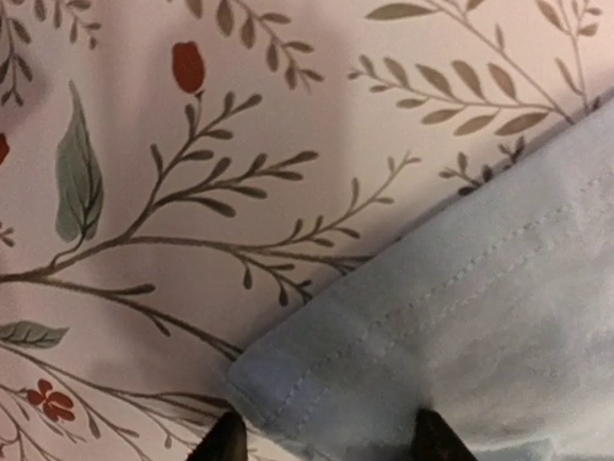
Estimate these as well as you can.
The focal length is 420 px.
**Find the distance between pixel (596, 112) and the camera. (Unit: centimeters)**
Around 7.2 cm.

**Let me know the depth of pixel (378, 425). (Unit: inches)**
Pixel (378, 425) sits about 3.6 in away.

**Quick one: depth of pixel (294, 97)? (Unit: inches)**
Depth: 2.9 in.

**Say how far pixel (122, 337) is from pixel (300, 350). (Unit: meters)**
Just about 0.042 m.

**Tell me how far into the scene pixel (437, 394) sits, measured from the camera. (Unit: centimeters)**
Looks like 8.8 cm.

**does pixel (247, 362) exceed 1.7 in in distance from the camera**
yes

